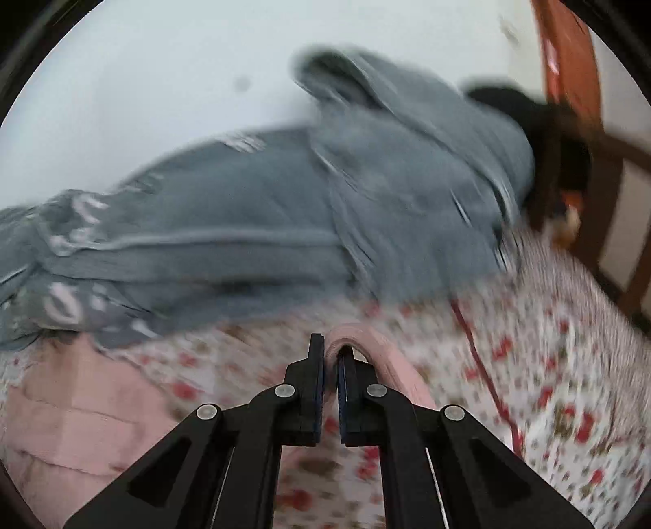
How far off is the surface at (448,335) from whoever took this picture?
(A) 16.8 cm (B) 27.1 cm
B
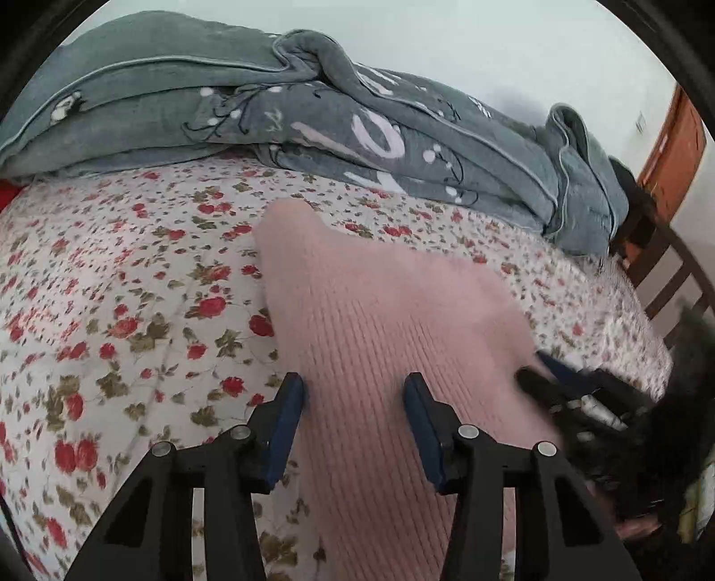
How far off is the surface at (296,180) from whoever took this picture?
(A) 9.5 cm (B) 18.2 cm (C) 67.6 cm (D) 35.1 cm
D
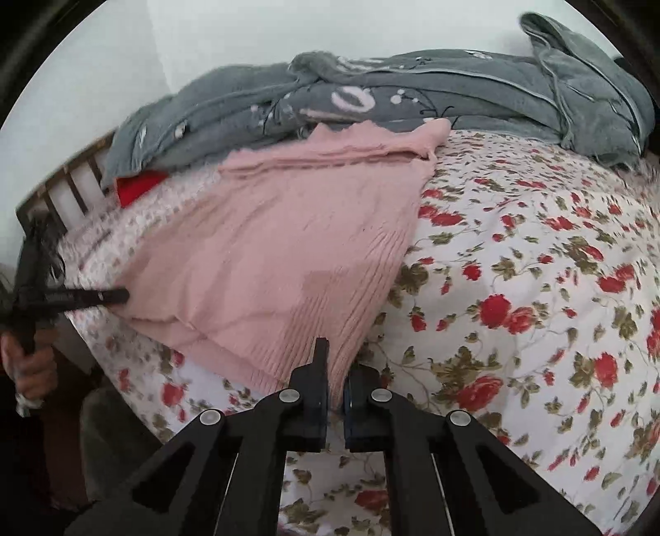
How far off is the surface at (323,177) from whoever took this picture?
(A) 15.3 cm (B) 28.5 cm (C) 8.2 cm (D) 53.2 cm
B
